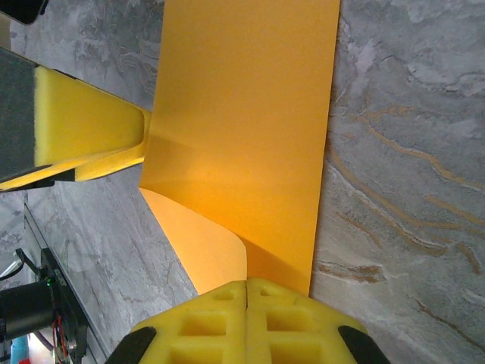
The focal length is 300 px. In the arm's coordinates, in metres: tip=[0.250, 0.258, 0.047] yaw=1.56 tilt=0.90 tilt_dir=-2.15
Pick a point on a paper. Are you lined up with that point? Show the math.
Paper: pixel (235, 153)
Where the gripper would land if lowered straight down: (304, 272)
Gap right in the image ≈ -0.033 m
Gap up in the image ≈ 0.049 m
Image right, in the arm's axes = (cos(yaw), sin(yaw)) = (cos(1.56), sin(1.56)) = (0.011, 1.000)
Image up, in the arm's axes = (-sin(yaw), cos(yaw)) = (-1.000, 0.011)
Move = gap right × image right + gap up × image up = -0.033 × (0.011, 1.000) + 0.049 × (-1.000, 0.011) = (-0.049, -0.032) m
New position = tip + move = (0.250, 0.258) + (-0.049, -0.032) = (0.201, 0.226) m
Distance to move = √((-0.049)² + (-0.032)²) = 0.059 m
Lined up (within 0.02 m)? 0.059 ≥ 0.02, so no
